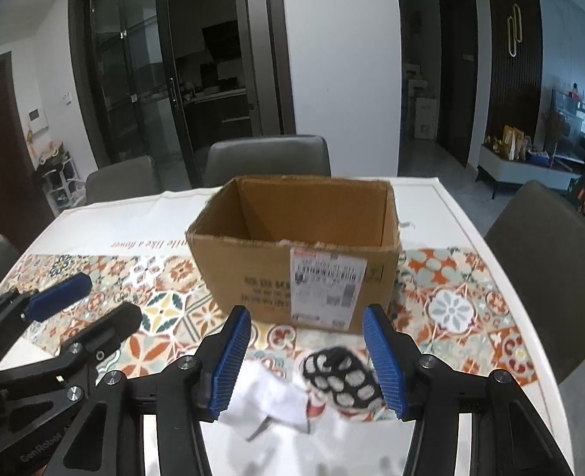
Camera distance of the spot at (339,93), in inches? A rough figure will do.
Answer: 48
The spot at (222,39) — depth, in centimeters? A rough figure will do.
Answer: 265
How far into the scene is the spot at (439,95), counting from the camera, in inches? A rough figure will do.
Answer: 105
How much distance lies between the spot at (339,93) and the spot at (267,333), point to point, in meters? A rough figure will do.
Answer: 1.27
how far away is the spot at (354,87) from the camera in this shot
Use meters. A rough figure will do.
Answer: 1.19
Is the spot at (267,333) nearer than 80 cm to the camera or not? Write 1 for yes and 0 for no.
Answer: 1
